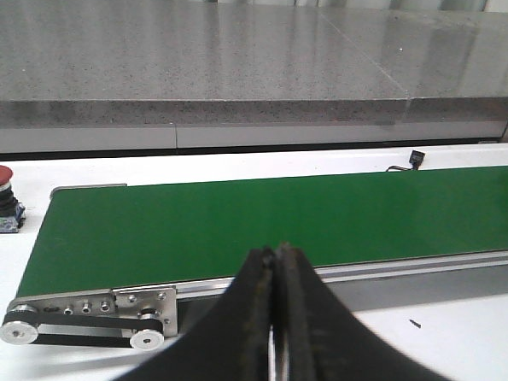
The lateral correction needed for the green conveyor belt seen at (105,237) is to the left.
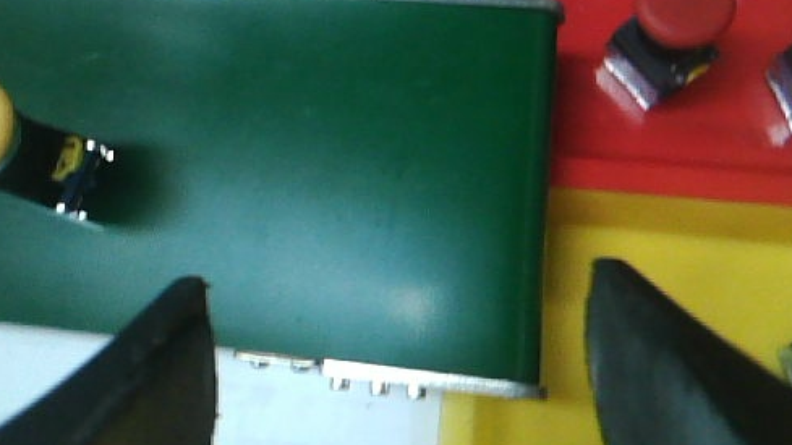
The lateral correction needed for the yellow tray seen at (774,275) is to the right.
